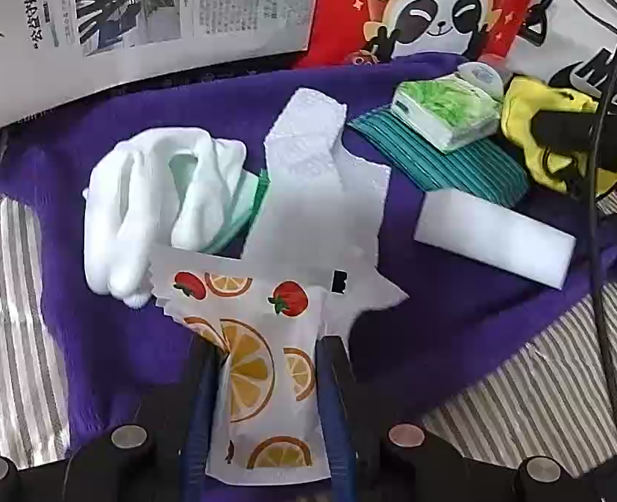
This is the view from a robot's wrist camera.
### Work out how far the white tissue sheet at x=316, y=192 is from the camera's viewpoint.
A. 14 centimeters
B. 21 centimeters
B

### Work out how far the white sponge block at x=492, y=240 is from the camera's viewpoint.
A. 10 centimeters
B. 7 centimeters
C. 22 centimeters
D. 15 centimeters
C

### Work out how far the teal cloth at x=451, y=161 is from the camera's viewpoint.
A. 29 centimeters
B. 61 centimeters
A

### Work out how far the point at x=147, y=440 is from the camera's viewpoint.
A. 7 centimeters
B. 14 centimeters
A

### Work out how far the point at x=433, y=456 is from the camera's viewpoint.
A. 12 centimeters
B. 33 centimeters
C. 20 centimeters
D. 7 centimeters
D

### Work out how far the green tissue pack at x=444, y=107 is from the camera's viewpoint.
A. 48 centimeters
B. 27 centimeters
B

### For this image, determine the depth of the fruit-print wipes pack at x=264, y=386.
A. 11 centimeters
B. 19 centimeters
A

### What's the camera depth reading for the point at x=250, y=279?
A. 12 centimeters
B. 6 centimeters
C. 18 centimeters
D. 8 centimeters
A

